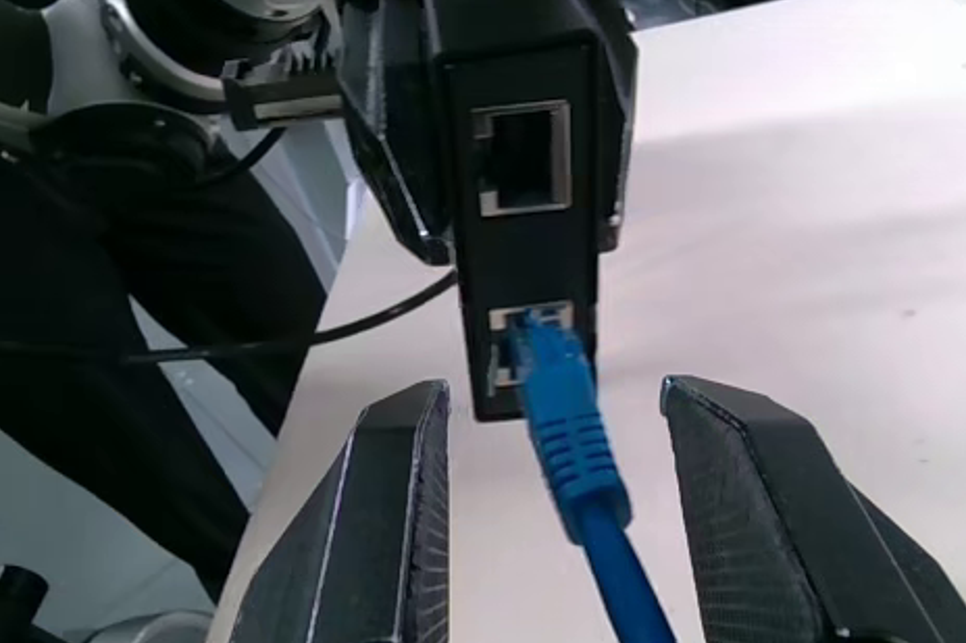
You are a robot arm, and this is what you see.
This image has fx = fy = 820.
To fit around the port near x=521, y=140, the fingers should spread 1.3 cm.
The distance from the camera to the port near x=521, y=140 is 11.2 cm.
